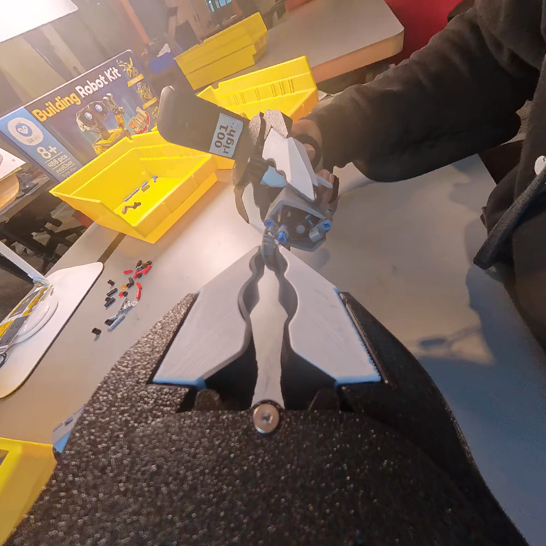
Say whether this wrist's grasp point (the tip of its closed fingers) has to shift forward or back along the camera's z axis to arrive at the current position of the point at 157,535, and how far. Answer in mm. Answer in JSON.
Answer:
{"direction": "back", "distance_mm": 115}

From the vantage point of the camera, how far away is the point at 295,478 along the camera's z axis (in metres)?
0.043

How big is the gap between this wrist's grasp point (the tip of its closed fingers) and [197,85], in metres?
1.029

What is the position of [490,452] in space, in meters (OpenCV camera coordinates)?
(0.126, 0.104, 0.132)

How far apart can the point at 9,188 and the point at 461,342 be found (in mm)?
586

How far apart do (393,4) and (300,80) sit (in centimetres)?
60.9

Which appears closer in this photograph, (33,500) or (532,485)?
(532,485)

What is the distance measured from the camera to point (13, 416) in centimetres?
26.9

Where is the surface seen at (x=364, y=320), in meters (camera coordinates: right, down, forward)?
(0.034, 0.017, 0.084)

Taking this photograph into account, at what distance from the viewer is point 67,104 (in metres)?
0.473

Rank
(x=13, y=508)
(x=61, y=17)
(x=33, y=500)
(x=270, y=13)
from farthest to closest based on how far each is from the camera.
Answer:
1. (x=270, y=13)
2. (x=61, y=17)
3. (x=33, y=500)
4. (x=13, y=508)

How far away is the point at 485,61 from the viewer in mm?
234

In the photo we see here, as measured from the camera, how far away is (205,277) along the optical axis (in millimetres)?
307

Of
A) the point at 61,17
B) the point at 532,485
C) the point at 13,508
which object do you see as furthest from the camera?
the point at 61,17

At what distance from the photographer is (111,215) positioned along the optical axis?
35.8 centimetres

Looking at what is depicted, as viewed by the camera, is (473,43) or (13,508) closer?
(13,508)

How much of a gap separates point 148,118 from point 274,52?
1.718 feet

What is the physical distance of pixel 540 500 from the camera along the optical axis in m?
0.117

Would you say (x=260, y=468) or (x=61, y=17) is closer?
(x=260, y=468)

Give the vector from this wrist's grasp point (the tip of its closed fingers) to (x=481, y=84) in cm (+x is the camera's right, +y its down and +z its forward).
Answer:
(22.1, -18.5, 8.9)

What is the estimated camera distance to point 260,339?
0.225 metres

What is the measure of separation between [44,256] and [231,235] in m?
2.055

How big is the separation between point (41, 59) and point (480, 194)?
2.573ft

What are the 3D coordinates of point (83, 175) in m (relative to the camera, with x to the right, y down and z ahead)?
(-0.421, -0.217, 0.508)

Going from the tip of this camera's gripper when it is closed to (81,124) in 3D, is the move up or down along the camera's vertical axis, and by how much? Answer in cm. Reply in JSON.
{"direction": "up", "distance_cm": 30.9}

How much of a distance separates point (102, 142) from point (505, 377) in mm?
766

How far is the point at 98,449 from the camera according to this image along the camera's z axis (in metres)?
0.050
